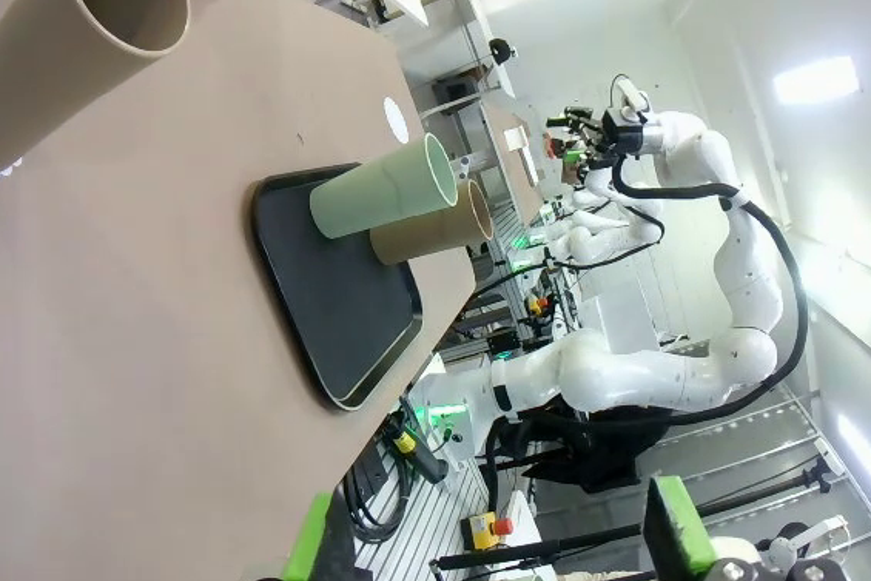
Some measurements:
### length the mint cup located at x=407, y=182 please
It comes to about 171 mm.

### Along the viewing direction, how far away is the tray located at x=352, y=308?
664 mm from the camera.

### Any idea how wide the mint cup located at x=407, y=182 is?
The mint cup located at x=407, y=182: about 73 mm.

